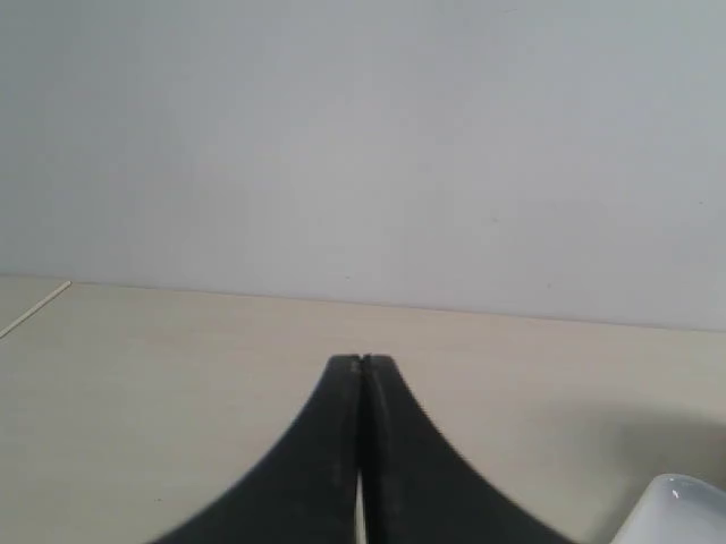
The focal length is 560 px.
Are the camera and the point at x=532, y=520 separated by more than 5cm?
yes
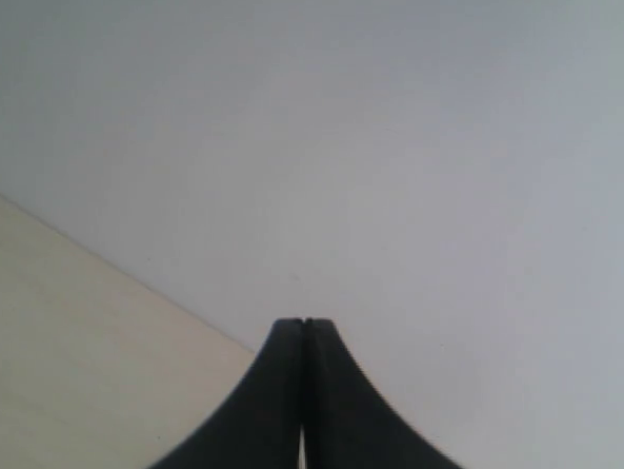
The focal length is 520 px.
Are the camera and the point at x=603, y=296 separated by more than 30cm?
yes
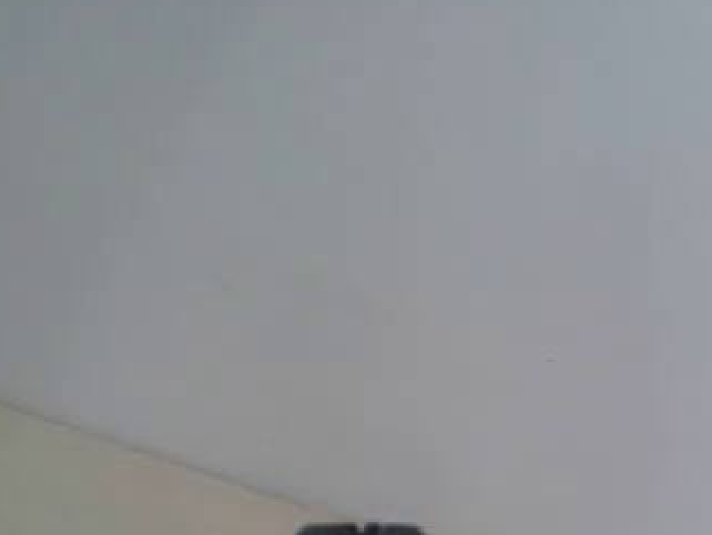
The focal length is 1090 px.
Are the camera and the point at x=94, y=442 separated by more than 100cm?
no
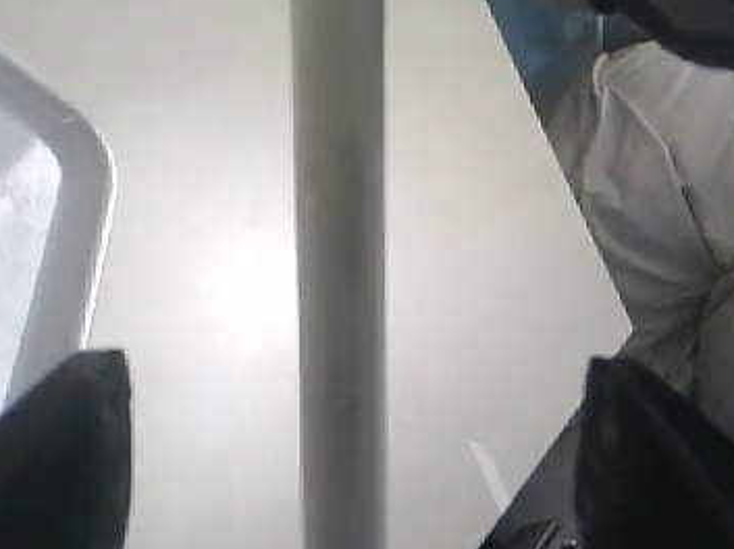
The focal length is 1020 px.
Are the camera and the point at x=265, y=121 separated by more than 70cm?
no
